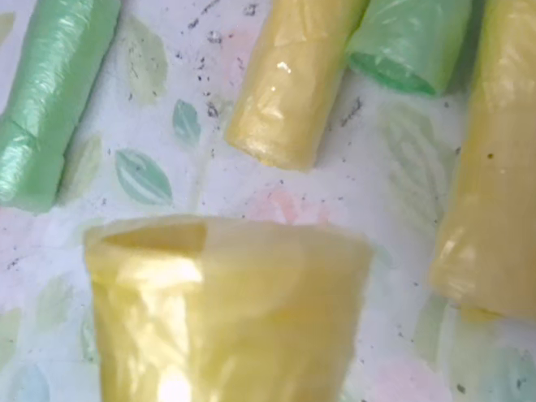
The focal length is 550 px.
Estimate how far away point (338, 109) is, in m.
0.228
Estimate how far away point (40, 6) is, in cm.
25.4
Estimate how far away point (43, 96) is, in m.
0.251
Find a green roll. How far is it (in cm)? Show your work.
Location: (71, 26)
Endpoints: (14, 78), (85, 103)
Span in the image = √((85 - 14)² + (103 - 78)²) = 75 px
True span ≈ 3.4 cm
Distance from the camera = focal length · true span / span in the image = 550 · 3.4 / 75 = 24.9 cm
